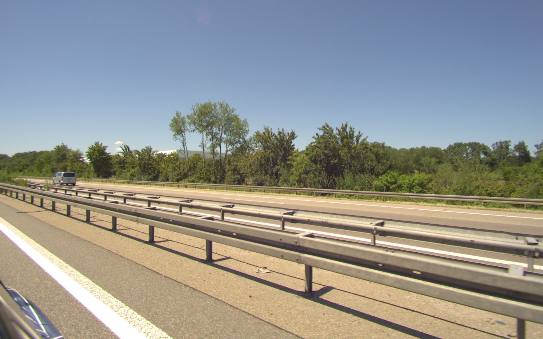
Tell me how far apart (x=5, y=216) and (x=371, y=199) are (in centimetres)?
2255

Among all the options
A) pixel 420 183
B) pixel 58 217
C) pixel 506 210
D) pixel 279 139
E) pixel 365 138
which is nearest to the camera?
pixel 58 217

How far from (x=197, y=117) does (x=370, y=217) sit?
106 feet

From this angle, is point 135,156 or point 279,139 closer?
point 279,139

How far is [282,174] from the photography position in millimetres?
31316

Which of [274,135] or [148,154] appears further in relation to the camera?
[148,154]

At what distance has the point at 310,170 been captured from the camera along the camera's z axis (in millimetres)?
29188

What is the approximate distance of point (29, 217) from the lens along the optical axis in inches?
362

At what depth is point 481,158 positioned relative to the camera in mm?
22081

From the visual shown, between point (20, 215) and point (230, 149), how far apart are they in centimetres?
3333

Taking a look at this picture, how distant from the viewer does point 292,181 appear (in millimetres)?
30680

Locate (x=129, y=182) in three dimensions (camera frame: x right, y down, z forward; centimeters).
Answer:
(-2431, 212, 4947)

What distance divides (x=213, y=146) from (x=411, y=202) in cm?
2624

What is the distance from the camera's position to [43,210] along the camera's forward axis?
11233 mm

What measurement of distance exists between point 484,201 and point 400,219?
10400mm

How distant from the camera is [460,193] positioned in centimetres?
2099

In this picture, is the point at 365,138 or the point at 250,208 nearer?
the point at 250,208

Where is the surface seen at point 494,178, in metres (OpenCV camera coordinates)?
(15.95, 0.60, 21.27)

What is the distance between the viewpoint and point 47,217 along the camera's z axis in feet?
30.2

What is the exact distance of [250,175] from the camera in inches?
1365

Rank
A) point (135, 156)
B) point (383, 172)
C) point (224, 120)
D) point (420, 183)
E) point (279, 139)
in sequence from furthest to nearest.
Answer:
point (135, 156) > point (224, 120) > point (279, 139) > point (383, 172) > point (420, 183)

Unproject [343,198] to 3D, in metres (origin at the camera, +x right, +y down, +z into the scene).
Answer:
(5.69, 2.26, 23.10)

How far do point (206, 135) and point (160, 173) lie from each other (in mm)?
17806
